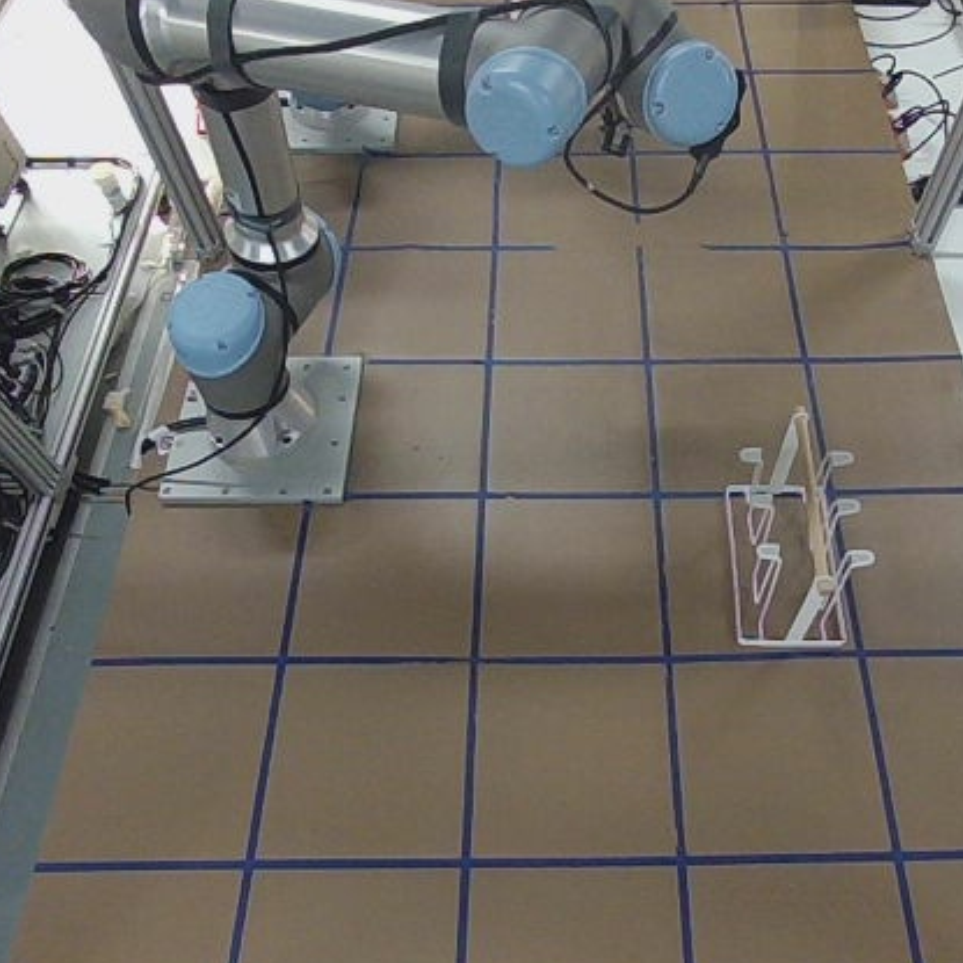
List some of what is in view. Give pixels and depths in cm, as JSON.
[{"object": "white wire cup rack", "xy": [790, 571], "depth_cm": 111.7}]
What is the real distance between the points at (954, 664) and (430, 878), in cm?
67.4
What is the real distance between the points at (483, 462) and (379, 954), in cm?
63.2
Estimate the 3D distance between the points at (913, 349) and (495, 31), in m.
0.916
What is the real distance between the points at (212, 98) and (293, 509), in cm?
50.8
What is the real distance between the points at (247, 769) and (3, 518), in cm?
127.5
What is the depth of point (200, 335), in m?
1.019
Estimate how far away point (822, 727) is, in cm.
102.0
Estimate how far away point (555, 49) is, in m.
0.589
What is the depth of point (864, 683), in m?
1.046
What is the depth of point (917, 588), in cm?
111.1
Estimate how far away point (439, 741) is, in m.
1.014
